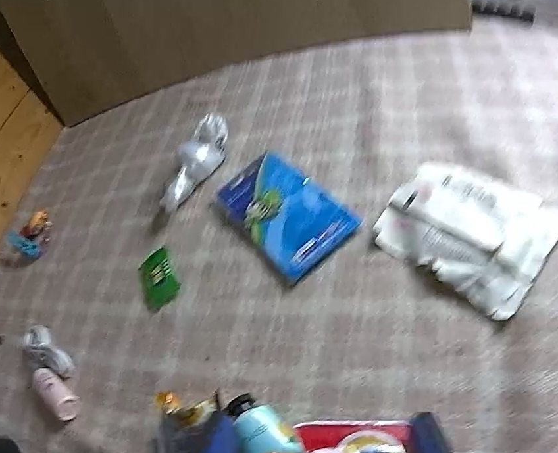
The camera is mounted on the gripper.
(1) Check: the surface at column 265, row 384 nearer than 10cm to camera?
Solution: No
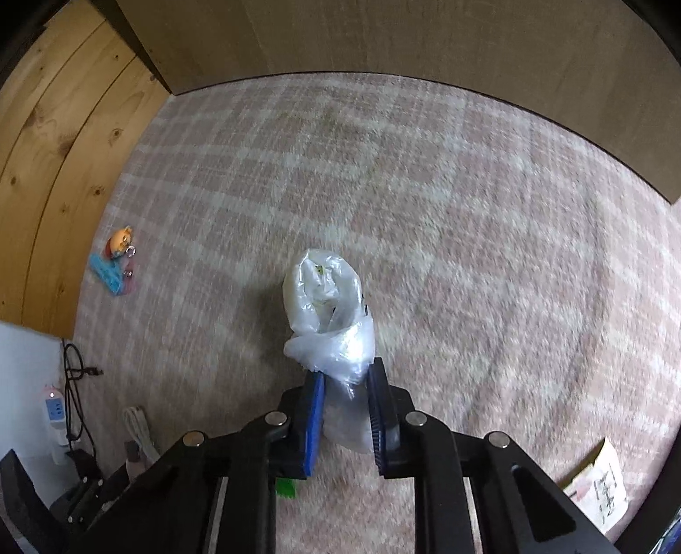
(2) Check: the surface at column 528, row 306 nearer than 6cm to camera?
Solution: No
